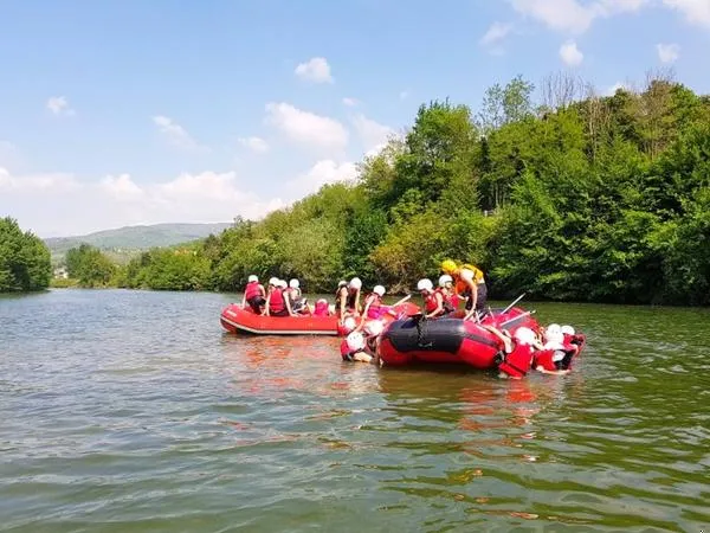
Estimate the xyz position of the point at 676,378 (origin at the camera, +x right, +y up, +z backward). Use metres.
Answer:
(5.24, -1.82, -10.92)

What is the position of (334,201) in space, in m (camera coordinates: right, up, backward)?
(-2.42, 7.54, -78.25)

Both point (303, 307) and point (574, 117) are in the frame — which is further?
point (574, 117)

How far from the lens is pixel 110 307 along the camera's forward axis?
41.4 metres

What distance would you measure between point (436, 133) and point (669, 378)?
172 feet

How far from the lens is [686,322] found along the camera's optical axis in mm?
21172

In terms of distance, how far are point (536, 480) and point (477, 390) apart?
4.17 m

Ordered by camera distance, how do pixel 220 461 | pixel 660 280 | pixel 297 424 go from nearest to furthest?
1. pixel 220 461
2. pixel 297 424
3. pixel 660 280

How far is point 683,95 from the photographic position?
52.7 m

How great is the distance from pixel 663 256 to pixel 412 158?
34784 millimetres

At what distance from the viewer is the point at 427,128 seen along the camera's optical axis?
61.6 meters

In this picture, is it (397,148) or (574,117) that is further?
(397,148)

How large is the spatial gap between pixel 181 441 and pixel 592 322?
1745cm

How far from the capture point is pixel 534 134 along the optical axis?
53.6 meters

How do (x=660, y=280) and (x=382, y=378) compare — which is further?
(x=660, y=280)

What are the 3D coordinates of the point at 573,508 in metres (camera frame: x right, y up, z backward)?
(1.69, -1.87, -5.18)

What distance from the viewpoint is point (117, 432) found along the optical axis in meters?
7.66

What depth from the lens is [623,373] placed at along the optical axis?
1148 centimetres

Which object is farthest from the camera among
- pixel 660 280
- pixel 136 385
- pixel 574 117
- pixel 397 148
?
pixel 397 148

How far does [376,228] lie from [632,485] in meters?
53.5

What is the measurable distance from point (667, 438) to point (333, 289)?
5541cm

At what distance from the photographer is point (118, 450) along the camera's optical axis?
692 centimetres

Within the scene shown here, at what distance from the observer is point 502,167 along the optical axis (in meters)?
54.8
